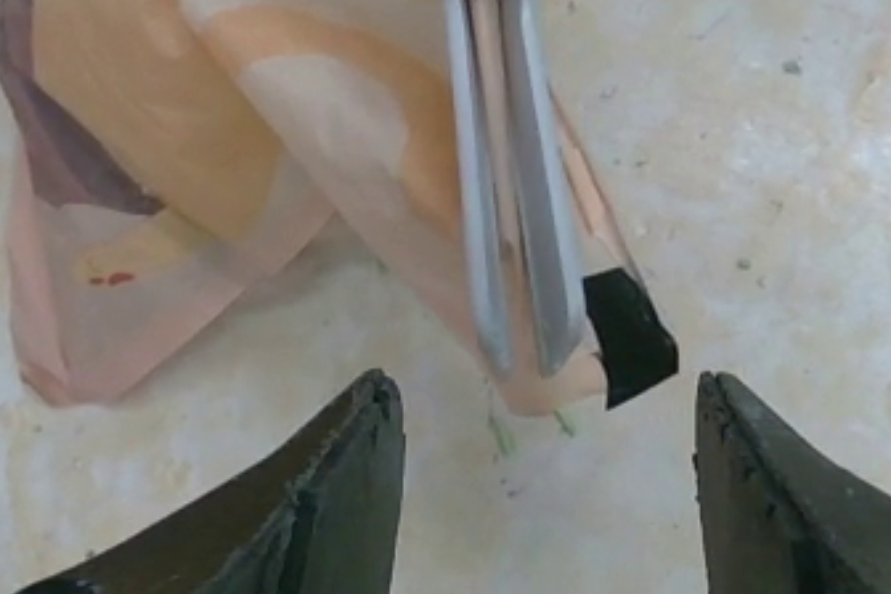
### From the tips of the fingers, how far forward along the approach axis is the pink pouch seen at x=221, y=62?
about 69 millimetres

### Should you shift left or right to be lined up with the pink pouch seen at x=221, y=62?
left

